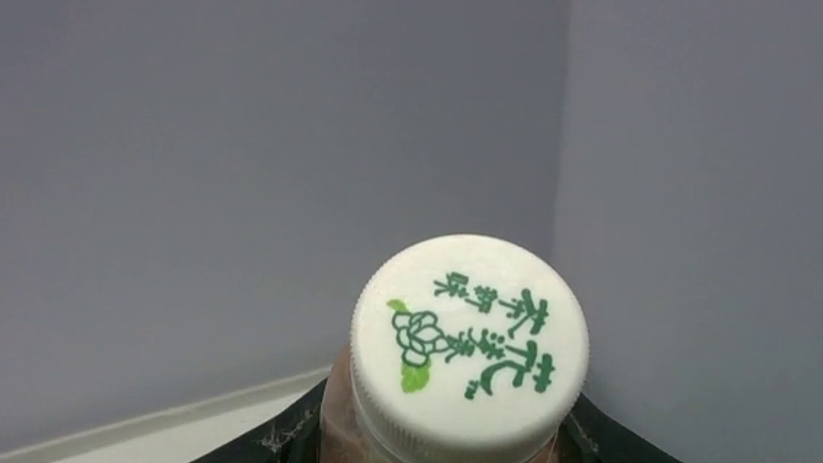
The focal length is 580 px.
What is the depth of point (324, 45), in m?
0.542
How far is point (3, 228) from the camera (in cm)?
55.6
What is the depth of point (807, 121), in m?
0.376
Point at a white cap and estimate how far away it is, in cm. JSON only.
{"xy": [472, 343], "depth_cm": 7.7}
